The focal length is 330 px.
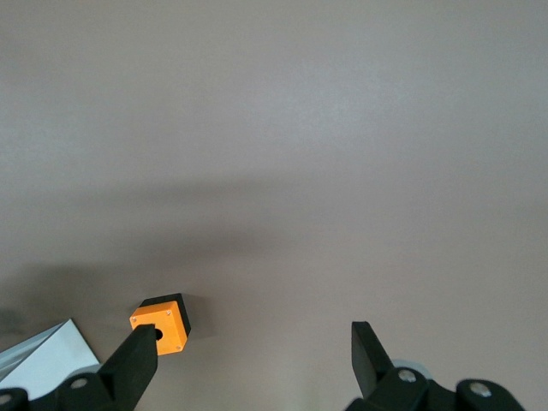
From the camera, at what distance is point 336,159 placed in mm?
554

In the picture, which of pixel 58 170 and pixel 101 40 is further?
pixel 58 170

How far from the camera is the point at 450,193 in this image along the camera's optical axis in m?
0.57

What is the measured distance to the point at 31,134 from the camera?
0.54m

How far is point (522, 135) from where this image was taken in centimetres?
54.9

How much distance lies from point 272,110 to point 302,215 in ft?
0.59

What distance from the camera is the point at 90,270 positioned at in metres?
0.59

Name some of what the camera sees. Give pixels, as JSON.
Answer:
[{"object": "orange box", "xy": [160, 323]}]

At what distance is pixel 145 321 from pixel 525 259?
672 millimetres

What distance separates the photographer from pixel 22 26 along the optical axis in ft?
1.67

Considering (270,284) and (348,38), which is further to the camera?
(270,284)

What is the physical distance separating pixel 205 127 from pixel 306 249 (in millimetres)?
270

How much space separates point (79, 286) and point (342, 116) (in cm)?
55.0

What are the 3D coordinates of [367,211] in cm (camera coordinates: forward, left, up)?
(57.2, -15.8, -0.7)

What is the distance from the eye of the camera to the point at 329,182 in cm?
56.2

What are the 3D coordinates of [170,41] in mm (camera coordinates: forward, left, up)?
(515, 165, 259)

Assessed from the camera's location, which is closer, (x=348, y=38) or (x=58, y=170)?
(x=348, y=38)

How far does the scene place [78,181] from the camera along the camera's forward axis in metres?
0.56
